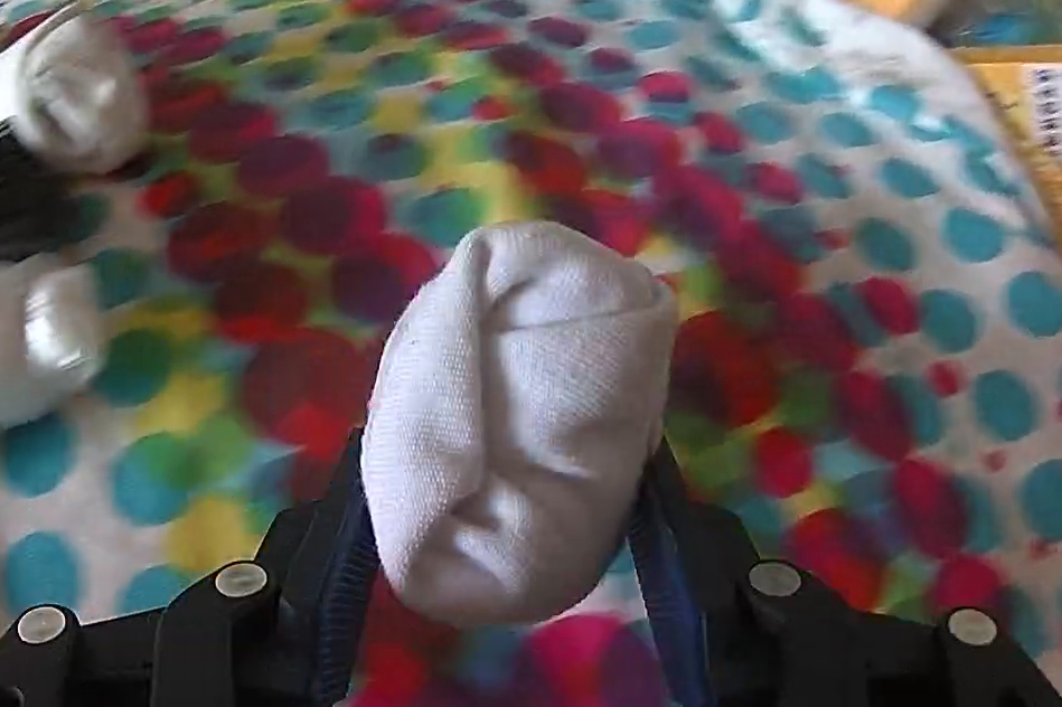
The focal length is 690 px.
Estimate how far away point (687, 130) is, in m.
0.25
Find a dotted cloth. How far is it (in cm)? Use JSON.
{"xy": [287, 187], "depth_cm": 21.6}
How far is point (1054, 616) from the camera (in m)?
0.12
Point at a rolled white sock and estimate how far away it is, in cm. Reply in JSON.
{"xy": [522, 411], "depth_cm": 8.9}
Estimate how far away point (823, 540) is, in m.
0.14
